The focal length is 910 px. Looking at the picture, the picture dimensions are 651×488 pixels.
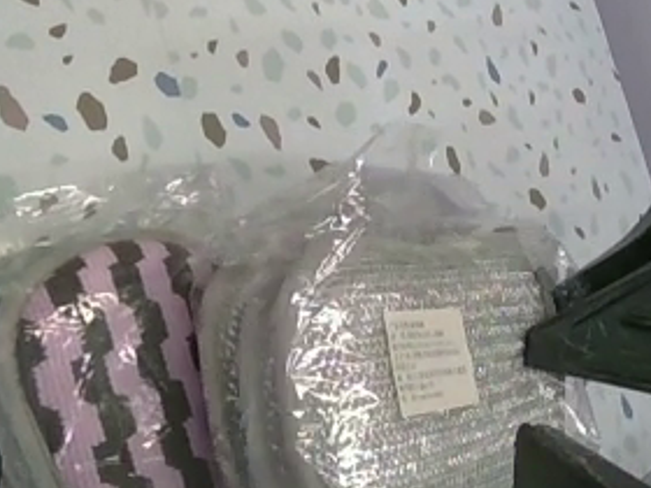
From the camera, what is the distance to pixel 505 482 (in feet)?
0.915

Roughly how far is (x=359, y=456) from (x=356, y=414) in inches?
0.44

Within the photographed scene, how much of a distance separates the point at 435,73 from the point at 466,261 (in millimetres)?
354

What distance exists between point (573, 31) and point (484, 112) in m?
0.187

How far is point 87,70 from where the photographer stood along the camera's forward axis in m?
0.419

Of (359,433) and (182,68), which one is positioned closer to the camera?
(359,433)

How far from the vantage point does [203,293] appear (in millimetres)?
276

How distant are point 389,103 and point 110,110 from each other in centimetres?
21.0

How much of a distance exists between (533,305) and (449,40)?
0.369 meters

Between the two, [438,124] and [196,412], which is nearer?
[196,412]

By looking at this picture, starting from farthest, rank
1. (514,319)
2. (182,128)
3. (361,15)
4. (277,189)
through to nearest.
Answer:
(361,15) > (277,189) > (182,128) > (514,319)

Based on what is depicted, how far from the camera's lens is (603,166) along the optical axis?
76.4cm

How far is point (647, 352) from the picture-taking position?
1.030 ft

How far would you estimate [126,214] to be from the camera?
0.415 m

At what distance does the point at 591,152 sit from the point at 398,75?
0.792 feet

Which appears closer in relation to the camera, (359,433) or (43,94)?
(359,433)

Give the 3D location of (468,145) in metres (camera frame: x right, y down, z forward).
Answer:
(0.097, -0.067, 0.627)

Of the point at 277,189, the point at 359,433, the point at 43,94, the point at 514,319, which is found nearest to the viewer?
the point at 359,433

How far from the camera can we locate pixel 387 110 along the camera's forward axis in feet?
1.882

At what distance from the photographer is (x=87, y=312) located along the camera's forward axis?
254mm

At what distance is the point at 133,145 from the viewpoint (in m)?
0.427

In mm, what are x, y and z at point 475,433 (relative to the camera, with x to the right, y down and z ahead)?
(45, 57, 269)

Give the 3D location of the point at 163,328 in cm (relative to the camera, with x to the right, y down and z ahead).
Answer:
(-4.8, 2.5, 26.8)
